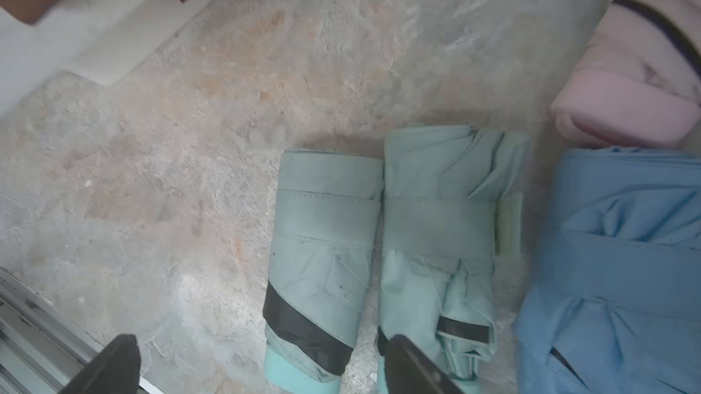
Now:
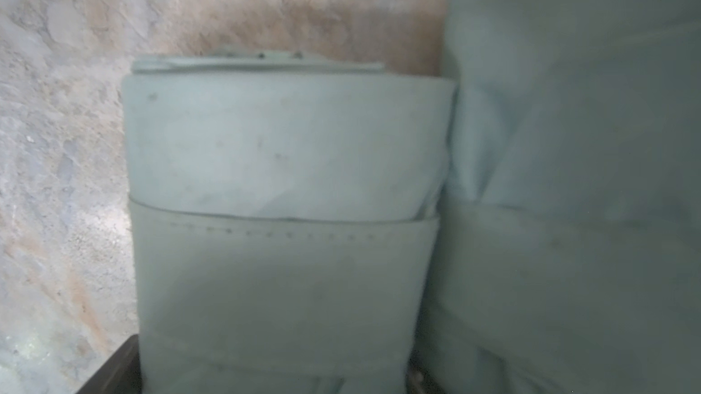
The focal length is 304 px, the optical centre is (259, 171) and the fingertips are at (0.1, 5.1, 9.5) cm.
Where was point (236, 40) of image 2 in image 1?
[316, 144]
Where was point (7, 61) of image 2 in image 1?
[231, 147]
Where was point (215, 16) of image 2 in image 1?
[309, 136]
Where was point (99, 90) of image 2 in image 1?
[263, 159]
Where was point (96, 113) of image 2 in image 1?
[260, 167]
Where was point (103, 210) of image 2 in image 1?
[255, 205]
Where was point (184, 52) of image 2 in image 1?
[299, 147]
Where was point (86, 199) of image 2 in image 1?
[249, 200]
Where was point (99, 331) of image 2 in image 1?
[242, 262]
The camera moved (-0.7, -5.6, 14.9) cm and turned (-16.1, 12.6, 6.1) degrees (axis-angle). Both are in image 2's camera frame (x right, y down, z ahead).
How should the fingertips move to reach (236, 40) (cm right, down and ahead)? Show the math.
Same point in image 1: (316, 144)
Lens distortion: small, but non-square pixels can throw off triangulation
Estimated depth: about 9.0 cm
Right of the camera: about -0.7 cm
Down from the camera: about -3.6 cm
From the fingertips = (right, down, depth) - fingertips = (-0.7, -3.6, 9.0) - (0.1, 5.1, 9.5) = (-0.8, -8.7, -0.5) cm
Between the fingers? no
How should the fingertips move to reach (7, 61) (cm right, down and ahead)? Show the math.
Same point in image 1: (231, 147)
Lens distortion: small
With the camera's turn undone = (231, 147) rotated by (16.1, -12.6, -6.1) degrees = (149, 60)
Disparity in x = 149 - 7 = 142 px
Pixels from centre = 149 - 259 = -110 px
Depth = (focal length * move right - pixels from centre * move ahead) / disparity = (304 * (-0.7) - (-110) * 14.9) / 142 = (-212.8 - (-1639)) / 142 = 1426.2 / 142 = 10.0 cm
Right of the camera: about -8.3 cm
Down from the camera: about -3.5 cm
From the fingertips = (right, down, depth) - fingertips = (-8.3, -3.5, 10.0) - (0.1, 5.1, 9.5) = (-8.4, -8.6, 0.5) cm
Between the fingers? no
